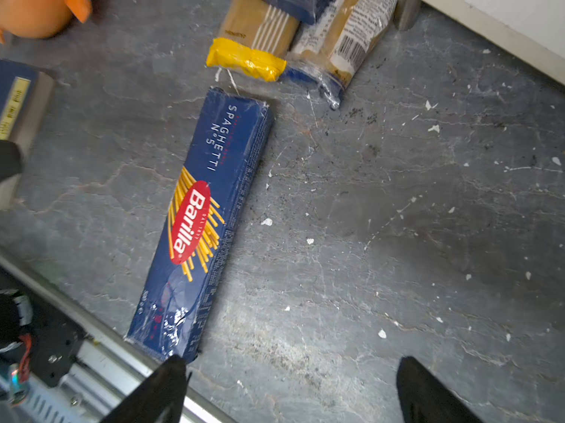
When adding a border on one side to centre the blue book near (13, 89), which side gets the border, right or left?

Left

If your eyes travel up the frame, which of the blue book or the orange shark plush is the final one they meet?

The orange shark plush

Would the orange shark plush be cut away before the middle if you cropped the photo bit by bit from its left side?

Yes

